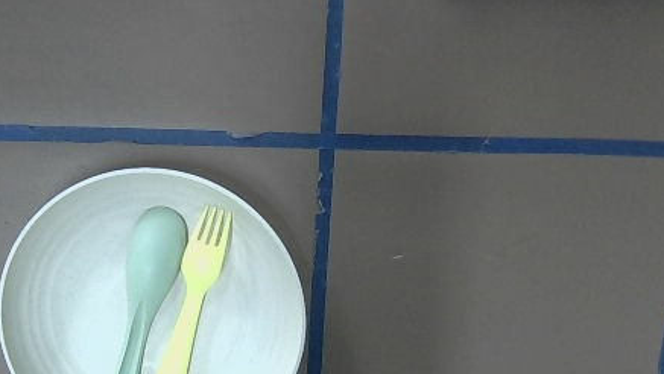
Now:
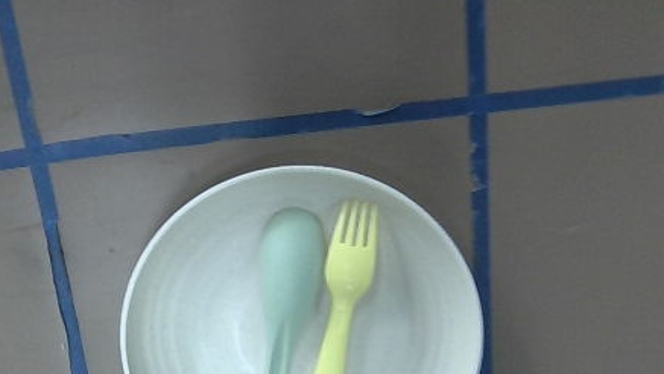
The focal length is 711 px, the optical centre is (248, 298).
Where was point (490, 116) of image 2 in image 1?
[336, 152]
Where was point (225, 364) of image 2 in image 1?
[93, 332]
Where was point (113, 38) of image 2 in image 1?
[28, 46]
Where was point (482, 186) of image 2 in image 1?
[325, 210]
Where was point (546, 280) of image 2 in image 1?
[369, 298]
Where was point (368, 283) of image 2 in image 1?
[216, 277]
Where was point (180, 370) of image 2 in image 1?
[52, 332]
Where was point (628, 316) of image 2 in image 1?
[435, 338]
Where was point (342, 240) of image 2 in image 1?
[199, 238]
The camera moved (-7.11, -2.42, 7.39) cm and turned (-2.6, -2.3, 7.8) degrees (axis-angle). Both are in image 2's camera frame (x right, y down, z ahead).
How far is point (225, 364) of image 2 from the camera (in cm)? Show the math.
Match in image 1: (93, 332)
Lens distortion: small
Without the rotation = (93, 332) rotated by (2.6, 2.3, -7.8) degrees = (127, 318)
Disparity in x = 127 - 225 = -98 px
Pixels from centre = 127 - 248 = -121 px
Depth = (focal length * move right - pixels from centre * move ahead) / disparity = (711 * (-7.11) - (-121) * 7.39) / (-98) = (-5055.21 - (-894.19)) / (-98) = -4161.02 / (-98) = 42.5 cm
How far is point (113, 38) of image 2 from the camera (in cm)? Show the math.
Match in image 1: (28, 46)
Lens distortion: small
Without the rotation = (28, 46) rotated by (2.6, 2.3, -7.8) degrees = (21, 43)
Disparity in x = 21 - 113 = -92 px
Pixels from centre = 21 - 248 = -227 px
Depth = (focal length * move right - pixels from centre * move ahead) / disparity = (711 * (-7.11) - (-227) * 7.39) / (-92) = (-5055.21 - (-1677.53)) / (-92) = -3377.68 / (-92) = 36.7 cm
